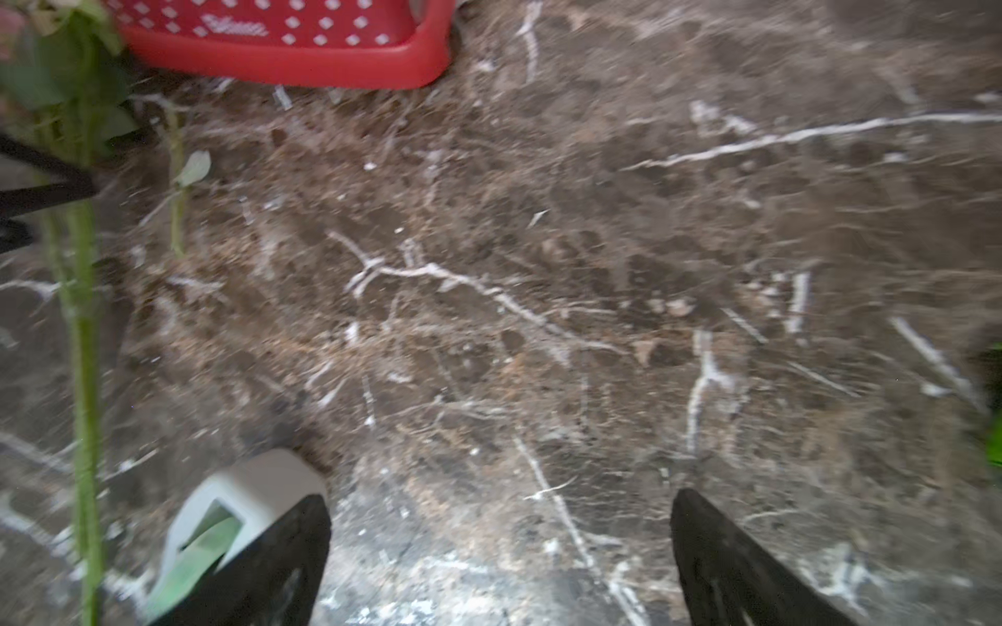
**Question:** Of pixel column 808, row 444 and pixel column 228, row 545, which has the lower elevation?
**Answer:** pixel column 808, row 444

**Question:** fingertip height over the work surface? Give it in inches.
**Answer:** 5.2

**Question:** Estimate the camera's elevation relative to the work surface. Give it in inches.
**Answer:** 9.2

